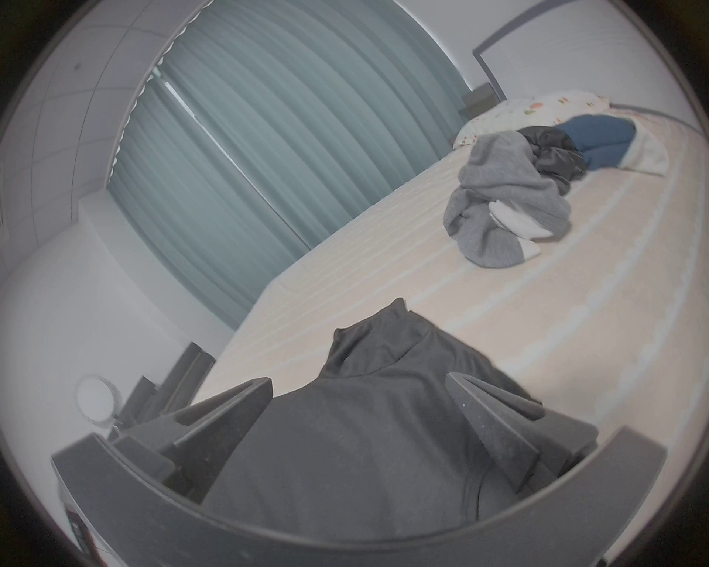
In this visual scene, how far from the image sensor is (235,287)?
1.924 meters

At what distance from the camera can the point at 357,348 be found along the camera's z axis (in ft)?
0.873

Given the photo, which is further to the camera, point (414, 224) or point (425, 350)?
point (414, 224)

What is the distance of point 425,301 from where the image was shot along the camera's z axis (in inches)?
10.41

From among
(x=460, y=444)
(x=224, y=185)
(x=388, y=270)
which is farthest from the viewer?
(x=224, y=185)

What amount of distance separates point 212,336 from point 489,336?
2827 mm

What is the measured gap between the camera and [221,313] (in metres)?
2.179

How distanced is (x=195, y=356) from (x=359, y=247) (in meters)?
2.278

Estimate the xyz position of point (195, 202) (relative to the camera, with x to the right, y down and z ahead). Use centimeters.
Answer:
(-149.5, -76.8, 140.0)

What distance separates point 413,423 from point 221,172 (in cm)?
191.9

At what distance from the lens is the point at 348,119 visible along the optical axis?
3.404 feet

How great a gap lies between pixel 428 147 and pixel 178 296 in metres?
3.013

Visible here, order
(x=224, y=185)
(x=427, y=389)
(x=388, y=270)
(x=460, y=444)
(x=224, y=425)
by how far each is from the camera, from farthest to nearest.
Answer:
(x=224, y=185)
(x=388, y=270)
(x=427, y=389)
(x=460, y=444)
(x=224, y=425)

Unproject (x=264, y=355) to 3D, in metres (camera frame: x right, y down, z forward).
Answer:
(-0.258, 0.207, 0.501)

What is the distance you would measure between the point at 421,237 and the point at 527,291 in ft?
0.901

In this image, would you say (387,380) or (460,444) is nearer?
(460,444)

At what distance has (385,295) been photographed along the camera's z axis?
1.131 feet

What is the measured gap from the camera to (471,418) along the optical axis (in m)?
0.064

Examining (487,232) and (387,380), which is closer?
(387,380)

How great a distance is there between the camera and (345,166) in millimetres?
1216

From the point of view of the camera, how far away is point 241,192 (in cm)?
135.2

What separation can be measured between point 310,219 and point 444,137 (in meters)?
1.172

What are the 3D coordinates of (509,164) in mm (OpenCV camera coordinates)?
(215, -164, 192)
